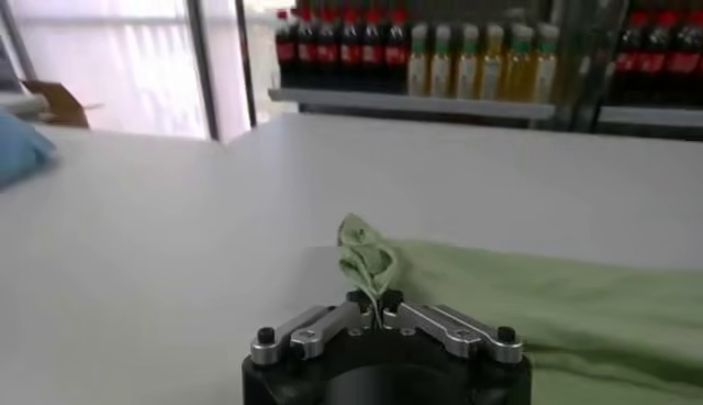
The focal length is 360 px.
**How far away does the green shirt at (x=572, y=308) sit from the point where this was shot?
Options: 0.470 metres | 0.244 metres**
0.244 metres

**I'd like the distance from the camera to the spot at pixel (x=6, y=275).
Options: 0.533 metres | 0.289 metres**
0.289 metres

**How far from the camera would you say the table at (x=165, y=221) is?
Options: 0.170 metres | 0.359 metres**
0.359 metres

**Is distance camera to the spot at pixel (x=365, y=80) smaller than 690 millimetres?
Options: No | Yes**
No

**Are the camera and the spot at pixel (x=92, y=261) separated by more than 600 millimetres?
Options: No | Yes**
No

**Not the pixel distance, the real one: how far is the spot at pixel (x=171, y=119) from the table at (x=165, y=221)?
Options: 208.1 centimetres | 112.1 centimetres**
208.1 centimetres

